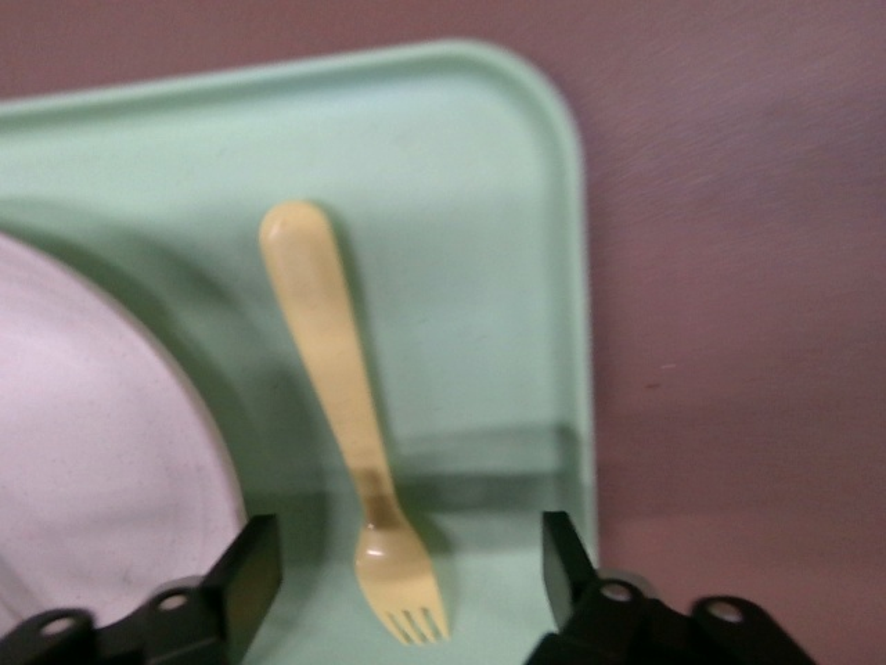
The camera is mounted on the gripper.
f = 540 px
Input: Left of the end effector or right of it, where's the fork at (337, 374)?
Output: left
